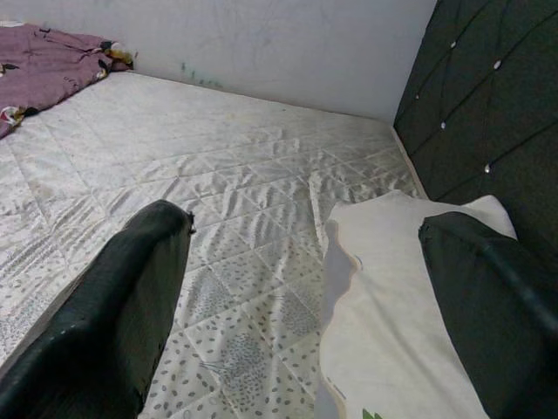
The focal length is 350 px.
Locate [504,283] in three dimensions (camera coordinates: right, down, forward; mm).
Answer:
(43, 15, 68)

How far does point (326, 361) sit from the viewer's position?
1.377 ft

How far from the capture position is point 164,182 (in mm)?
807

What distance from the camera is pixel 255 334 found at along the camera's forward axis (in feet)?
1.739

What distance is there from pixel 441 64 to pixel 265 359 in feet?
3.072

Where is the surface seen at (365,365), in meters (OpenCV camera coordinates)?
(0.092, 0.171, 0.381)

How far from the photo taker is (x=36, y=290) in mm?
522

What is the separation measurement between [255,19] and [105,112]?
614mm

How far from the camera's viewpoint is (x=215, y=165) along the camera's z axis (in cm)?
90.9

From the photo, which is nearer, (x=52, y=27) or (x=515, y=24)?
(x=515, y=24)

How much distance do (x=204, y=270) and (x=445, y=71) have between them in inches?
33.18

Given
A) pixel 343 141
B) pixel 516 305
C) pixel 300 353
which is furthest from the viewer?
pixel 343 141

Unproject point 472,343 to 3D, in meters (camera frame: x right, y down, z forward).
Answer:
(0.043, 0.031, 0.079)

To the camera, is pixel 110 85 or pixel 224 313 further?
pixel 110 85

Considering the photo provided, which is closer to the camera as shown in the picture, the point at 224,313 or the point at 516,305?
the point at 516,305

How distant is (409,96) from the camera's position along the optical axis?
123.5 centimetres

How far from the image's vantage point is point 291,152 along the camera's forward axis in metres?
1.042

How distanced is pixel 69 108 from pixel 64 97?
79 mm

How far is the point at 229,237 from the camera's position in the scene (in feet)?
2.276

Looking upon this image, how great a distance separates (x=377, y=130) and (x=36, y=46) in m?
1.253

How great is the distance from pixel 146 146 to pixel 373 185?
0.612 m

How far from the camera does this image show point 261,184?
873mm

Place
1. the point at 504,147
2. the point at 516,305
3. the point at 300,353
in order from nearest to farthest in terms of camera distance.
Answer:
the point at 516,305, the point at 300,353, the point at 504,147
